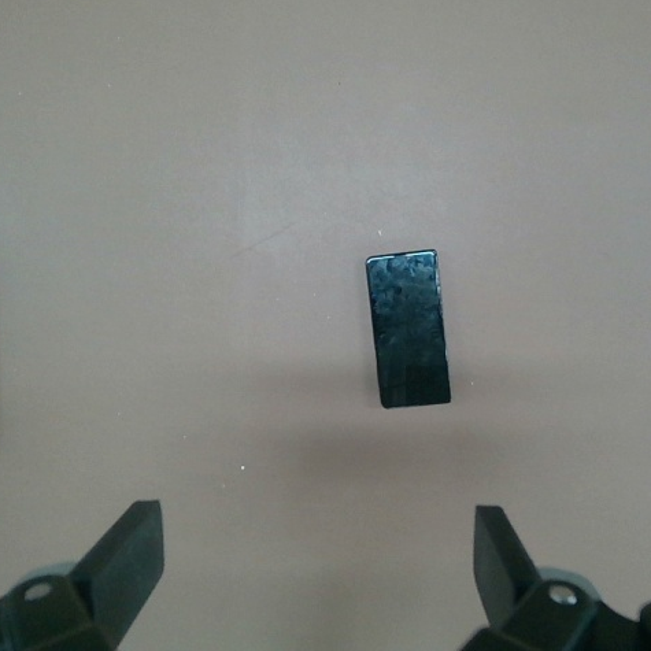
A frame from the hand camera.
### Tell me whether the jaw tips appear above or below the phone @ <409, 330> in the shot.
In the shot, the jaw tips are below the phone @ <409, 330>.

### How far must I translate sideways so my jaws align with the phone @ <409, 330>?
Probably 6.5 cm right.

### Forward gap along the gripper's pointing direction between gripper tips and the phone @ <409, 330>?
Roughly 37.7 cm ahead of the tips.

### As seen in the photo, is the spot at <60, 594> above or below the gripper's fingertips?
In the photo, the spot at <60, 594> is below the gripper's fingertips.

